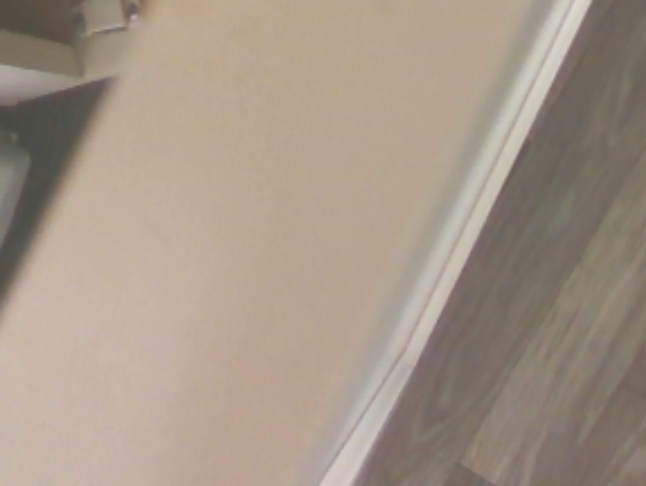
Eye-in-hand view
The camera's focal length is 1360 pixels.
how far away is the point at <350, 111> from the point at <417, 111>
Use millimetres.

4

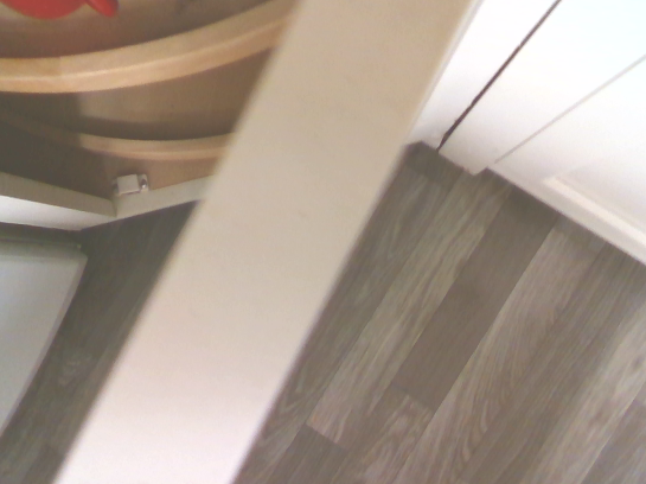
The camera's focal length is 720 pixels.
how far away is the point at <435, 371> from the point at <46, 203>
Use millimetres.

492

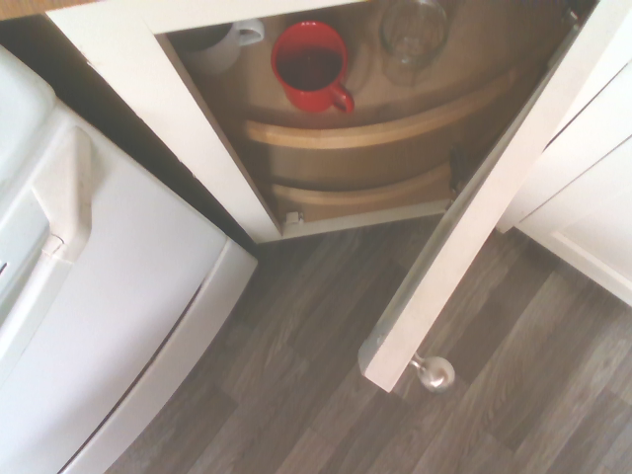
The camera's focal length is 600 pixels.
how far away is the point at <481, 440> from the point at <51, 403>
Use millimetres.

746

